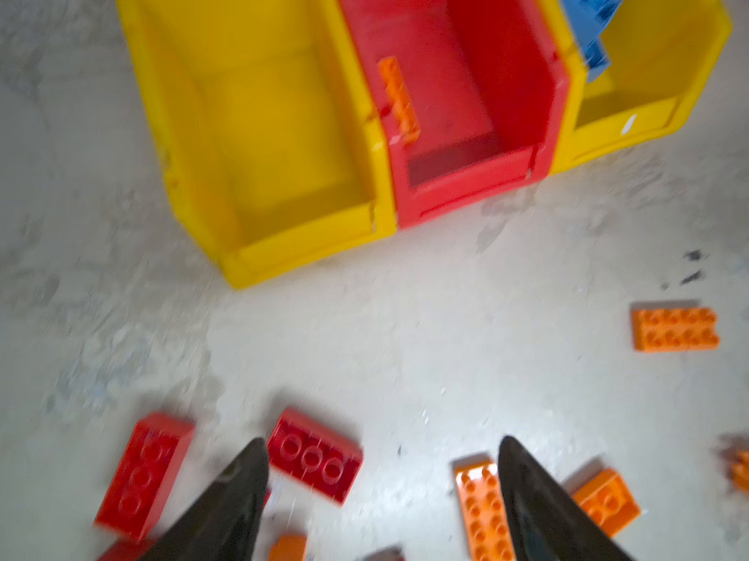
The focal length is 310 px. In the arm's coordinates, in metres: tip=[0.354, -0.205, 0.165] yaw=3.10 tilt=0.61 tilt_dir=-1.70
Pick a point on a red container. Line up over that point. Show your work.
Red container: at (481, 68)
Where the gripper would land: (365, 370)
Gap right in the picture ≈ 0.092 m
Gap up in the picture ≈ 0.224 m
Picture right, in the arm's axes = (cos(yaw), sin(yaw)) = (cos(3.10), sin(3.10)) = (-0.999, 0.042)
Picture up, in the arm's axes = (-sin(yaw), cos(yaw)) = (-0.042, -0.999)
Move = gap right · picture right + gap up · picture up = 0.092 · (-0.999, 0.042) + 0.224 · (-0.042, -0.999) = (-0.101, -0.220) m
Target = tip + move = (0.354, -0.205) + (-0.101, -0.220) = (0.253, -0.425) m
Distance to move = √((-0.101)² + (-0.220)²) = 0.242 m
Lined up before the move (within 0.02 m)? 0.242 ≥ 0.02, so no
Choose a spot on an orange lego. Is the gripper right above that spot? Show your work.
Orange lego: at (666, 330)
Where the gripper would land: (365, 370)
Gap right in the picture ≈ 0.242 m
Gap up in the picture ≈ 0.028 m
Picture right, in the arm's axes = (cos(yaw), sin(yaw)) = (cos(3.10), sin(3.10)) = (-0.999, 0.042)
Picture up, in the arm's axes = (-sin(yaw), cos(yaw)) = (-0.042, -0.999)
Move = gap right · picture right + gap up · picture up = 0.242 · (-0.999, 0.042) + 0.028 · (-0.042, -0.999) = (-0.243, -0.018) m
Target = tip + move = (0.354, -0.205) + (-0.243, -0.018) = (0.111, -0.223) m
Distance to move = √((-0.243)² + (-0.018)²) = 0.244 m
Lined up (within 0.02 m)? 0.244 ≥ 0.02, so no
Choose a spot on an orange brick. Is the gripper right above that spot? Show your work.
Orange brick: at (603, 497)
Where the gripper would land: (365, 370)
Gap right in the picture ≈ 0.178 m
Gap up in the picture ≈ -0.087 m
Picture right, in the arm's axes = (cos(yaw), sin(yaw)) = (cos(3.10), sin(3.10)) = (-0.999, 0.042)
Picture up, in the arm's axes = (-sin(yaw), cos(yaw)) = (-0.042, -0.999)
Move = gap right · picture right + gap up · picture up = 0.178 · (-0.999, 0.042) + (-0.087) · (-0.042, -0.999) = (-0.174, 0.094) m
Target = tip + move = (0.354, -0.205) + (-0.174, 0.094) = (0.180, -0.111) m
Distance to move = √((-0.174)² + 0.094²) = 0.198 m
Lined up (within 0.02 m)? 0.198 ≥ 0.02, so no
